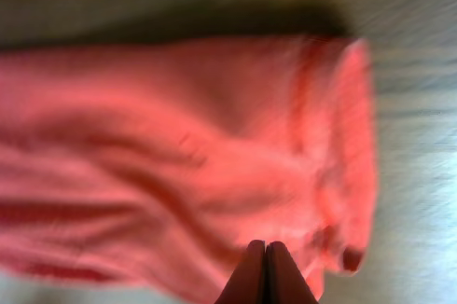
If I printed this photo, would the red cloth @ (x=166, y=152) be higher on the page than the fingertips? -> yes
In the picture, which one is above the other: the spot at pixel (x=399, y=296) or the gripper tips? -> the gripper tips
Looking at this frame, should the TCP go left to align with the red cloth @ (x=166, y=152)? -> yes
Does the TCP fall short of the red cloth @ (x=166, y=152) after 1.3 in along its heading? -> yes
